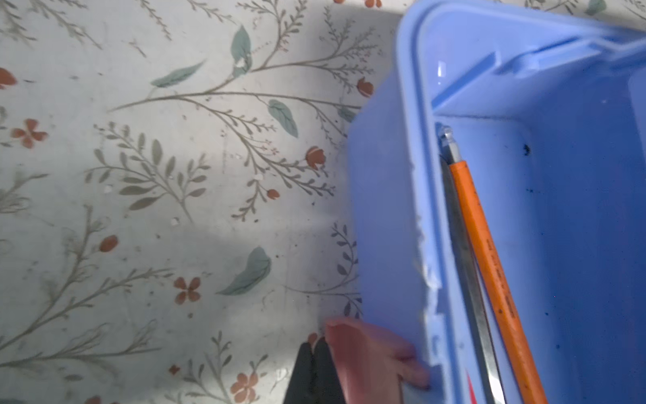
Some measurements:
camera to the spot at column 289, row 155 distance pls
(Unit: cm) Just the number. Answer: 14.6
